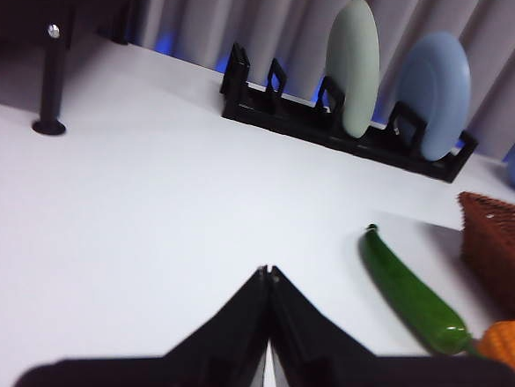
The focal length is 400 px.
Give me the in-plane correction for aiming the gripper at the cucumber at (414, 293). [millimetres] No need to be exact. 117 right, then 112 down
would 70 mm of forward travel leave the gripper short of the cucumber at (414, 293)
Return a boolean. true
